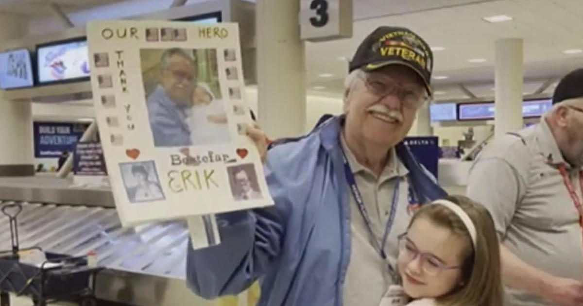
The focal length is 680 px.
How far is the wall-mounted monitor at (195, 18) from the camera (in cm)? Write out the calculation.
Endpoints: (174, 20), (222, 15)
Real span: about 39.0 cm
Span in pixels = sqrt((222 - 174)^2 + (20 - 15)^2) = 48 px
Depth = focal length * real span / span in pixels = 680 * 39.0 / 48 = 552.5 cm
